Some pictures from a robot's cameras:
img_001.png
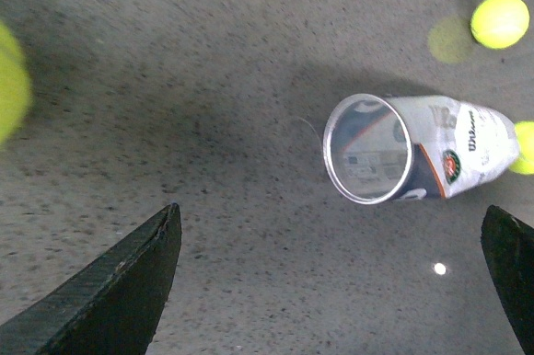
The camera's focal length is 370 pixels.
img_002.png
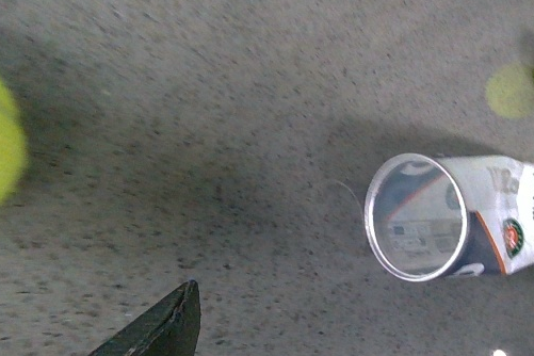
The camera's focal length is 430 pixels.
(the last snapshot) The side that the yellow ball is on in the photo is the left.
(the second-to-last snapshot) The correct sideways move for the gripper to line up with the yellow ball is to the left.
